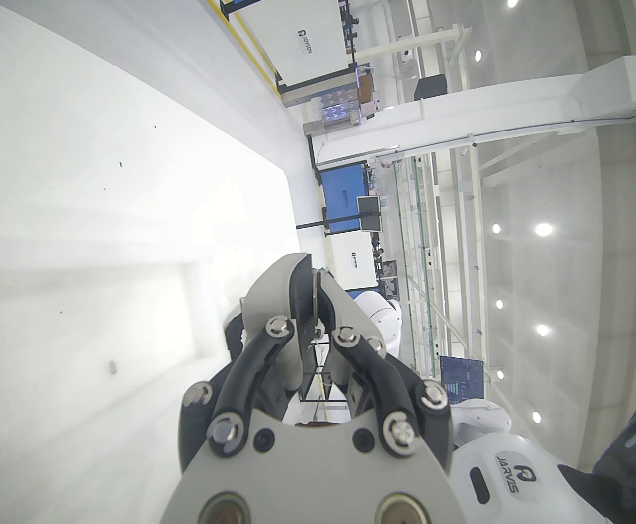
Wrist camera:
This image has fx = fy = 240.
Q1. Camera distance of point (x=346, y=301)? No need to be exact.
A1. 11 centimetres.

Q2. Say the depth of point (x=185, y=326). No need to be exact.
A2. 30 centimetres.

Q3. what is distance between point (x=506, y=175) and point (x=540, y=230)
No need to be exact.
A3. 109 centimetres.

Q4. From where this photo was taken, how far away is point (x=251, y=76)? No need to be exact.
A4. 236 centimetres.

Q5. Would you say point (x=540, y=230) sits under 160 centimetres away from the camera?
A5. No.

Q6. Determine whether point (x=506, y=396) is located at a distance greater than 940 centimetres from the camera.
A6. No.

